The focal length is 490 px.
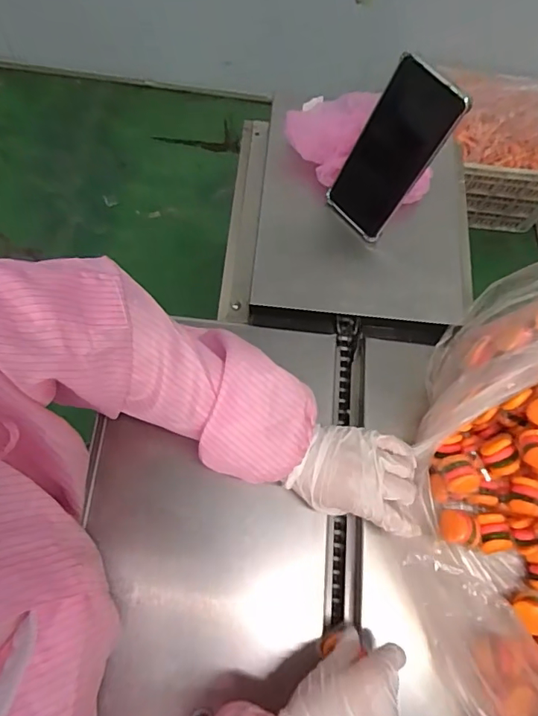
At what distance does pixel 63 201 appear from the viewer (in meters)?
1.569

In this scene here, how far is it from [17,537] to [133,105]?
1.651 m

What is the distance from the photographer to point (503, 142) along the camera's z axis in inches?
50.03

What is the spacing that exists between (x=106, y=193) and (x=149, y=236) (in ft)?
0.622

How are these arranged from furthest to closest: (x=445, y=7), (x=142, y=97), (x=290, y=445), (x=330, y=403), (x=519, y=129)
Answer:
(x=142, y=97)
(x=445, y=7)
(x=519, y=129)
(x=330, y=403)
(x=290, y=445)

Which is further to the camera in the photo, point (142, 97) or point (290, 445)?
point (142, 97)

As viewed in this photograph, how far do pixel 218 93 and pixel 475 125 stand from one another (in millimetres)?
831

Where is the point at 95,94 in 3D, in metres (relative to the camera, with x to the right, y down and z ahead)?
(-0.571, -0.864, 1.608)

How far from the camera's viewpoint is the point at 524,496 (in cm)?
43.9

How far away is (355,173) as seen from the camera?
52.1 cm

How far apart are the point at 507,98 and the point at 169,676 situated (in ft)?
4.609

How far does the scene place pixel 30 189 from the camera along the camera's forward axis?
1.598m

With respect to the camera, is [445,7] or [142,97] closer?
[445,7]

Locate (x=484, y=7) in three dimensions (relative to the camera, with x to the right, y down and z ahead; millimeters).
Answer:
(614, -1000, 1396)

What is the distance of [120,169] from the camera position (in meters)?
1.566

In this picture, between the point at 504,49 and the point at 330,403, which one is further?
the point at 504,49

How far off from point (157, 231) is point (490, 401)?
4.196 ft

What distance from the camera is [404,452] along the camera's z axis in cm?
44.0

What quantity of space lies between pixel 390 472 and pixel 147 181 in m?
1.401

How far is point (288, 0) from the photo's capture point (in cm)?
128.3

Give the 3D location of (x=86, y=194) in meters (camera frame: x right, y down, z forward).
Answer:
(-0.569, -0.511, 1.531)

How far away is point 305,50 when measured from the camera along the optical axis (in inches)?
59.67

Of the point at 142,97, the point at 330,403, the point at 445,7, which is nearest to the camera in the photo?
the point at 330,403
